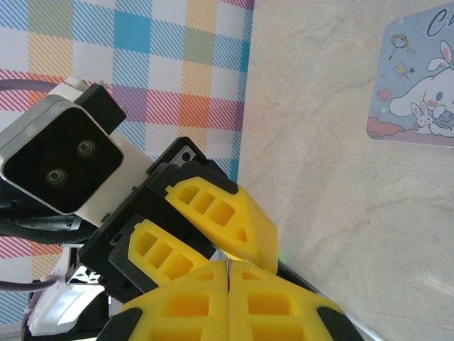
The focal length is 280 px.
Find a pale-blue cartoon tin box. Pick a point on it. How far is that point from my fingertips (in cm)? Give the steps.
Where the fingertips would meet: pixel (228, 276), depth ≈ 9.3 cm
Pale-blue cartoon tin box: pixel (412, 106), depth ≈ 28.0 cm
Forward = object depth - fingertip depth = 28.0 - 9.3 = 18.7 cm
Right of the fingertips ≈ 19.0 cm
Down from the fingertips ≈ -10.1 cm
Straight-line distance = √(forward² + right² + down²) = √(18.7² + 19.0² + (-10.1)²) = 28.5 cm
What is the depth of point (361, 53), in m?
0.424
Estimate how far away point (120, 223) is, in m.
0.151
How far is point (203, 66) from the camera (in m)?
0.777
